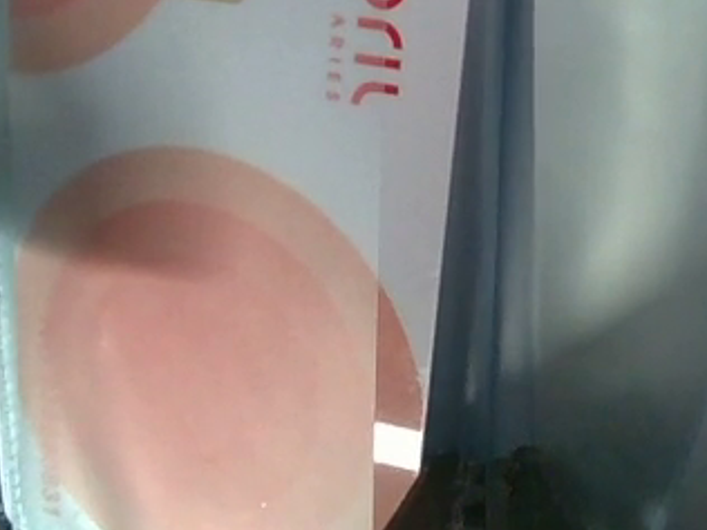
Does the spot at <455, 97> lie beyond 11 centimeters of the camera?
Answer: no
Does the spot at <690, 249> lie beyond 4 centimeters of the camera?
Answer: yes
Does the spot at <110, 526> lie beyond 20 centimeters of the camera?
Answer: no
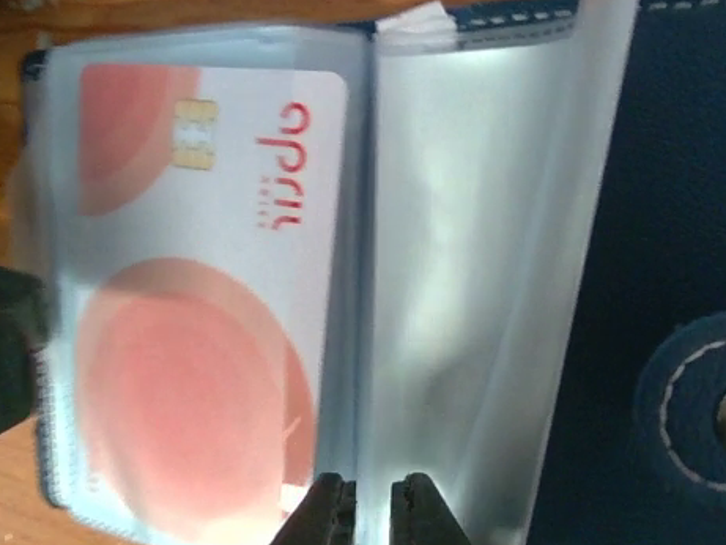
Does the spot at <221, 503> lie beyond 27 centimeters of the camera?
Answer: no
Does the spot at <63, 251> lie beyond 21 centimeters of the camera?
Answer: no
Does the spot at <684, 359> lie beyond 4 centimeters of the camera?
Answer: yes
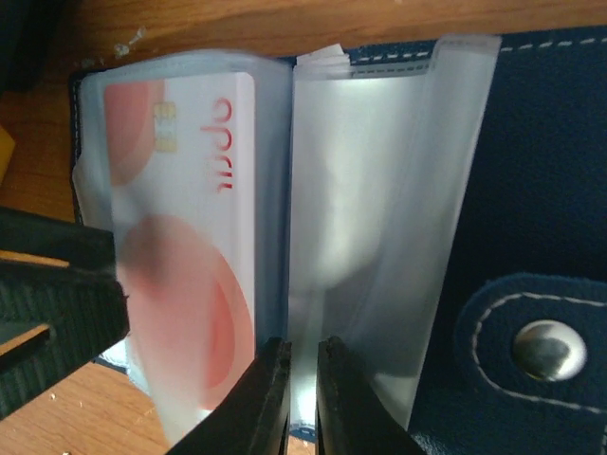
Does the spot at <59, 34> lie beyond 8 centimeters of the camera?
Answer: yes
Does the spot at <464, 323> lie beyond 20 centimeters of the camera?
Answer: no
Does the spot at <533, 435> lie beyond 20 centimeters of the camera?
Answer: no
